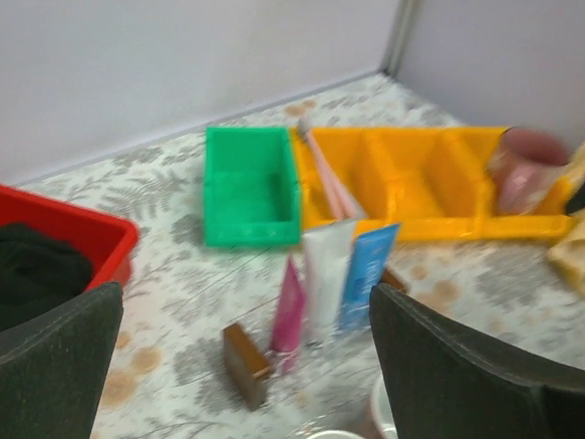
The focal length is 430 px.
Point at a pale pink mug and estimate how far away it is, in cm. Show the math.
Pixel: (530, 157)
Opposite edges: (495, 153), (548, 189)
Size in the image = √((548 - 495)² + (189 - 153)²) = 64 px
Physical size ≈ 7.7 cm
Distance from the camera = focal length · physical size / size in the image = 430 · 7.7 / 64 = 51.7 cm
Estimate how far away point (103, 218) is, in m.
0.49
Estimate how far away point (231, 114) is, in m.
0.80
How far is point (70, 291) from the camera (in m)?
0.44
